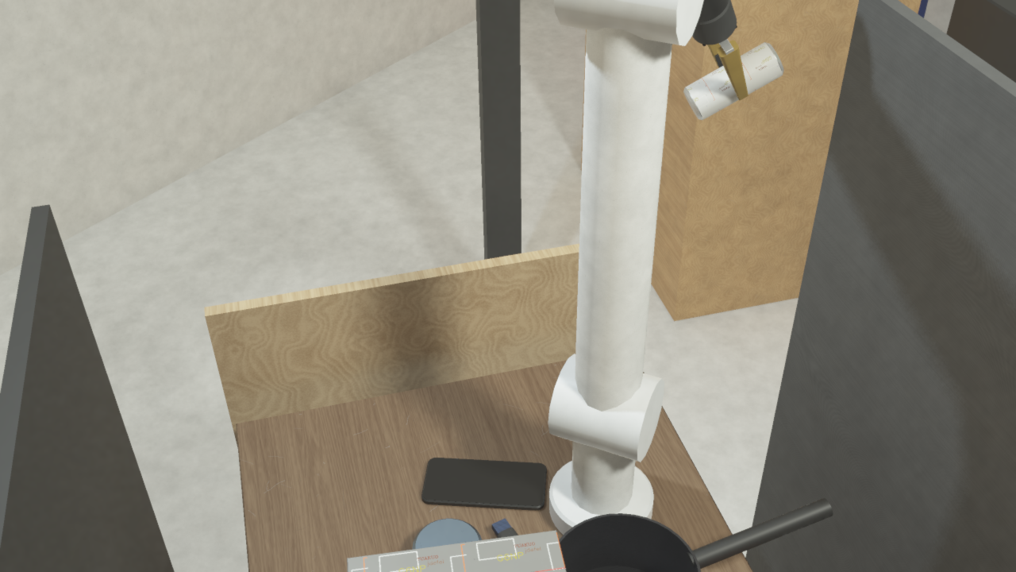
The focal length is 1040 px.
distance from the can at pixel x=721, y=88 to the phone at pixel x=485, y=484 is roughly 0.63 metres
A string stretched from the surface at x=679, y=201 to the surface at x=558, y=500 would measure 1.59 metres.
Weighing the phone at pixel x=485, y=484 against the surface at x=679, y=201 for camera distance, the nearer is the phone at pixel x=485, y=484.
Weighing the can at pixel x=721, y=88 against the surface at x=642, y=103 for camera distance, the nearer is the surface at x=642, y=103.
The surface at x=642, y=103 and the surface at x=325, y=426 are 0.74 metres apart.
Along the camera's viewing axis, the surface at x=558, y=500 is 1.31 metres out.
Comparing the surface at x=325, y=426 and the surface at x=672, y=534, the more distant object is the surface at x=325, y=426.
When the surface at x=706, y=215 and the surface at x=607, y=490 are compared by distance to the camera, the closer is the surface at x=607, y=490.
